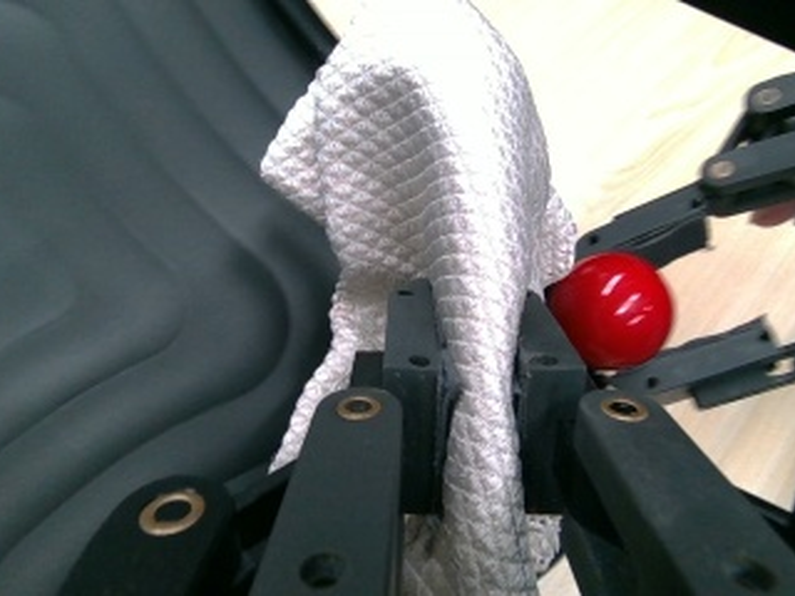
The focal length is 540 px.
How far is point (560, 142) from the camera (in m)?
0.366
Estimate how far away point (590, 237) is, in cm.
14.8
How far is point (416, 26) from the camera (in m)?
0.094
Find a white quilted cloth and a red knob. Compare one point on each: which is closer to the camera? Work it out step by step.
White quilted cloth: at (406, 155), depth ≈ 9.3 cm
Red knob: at (607, 301), depth ≈ 12.8 cm
Depths: 9.3 < 12.8
Closer to the camera: white quilted cloth
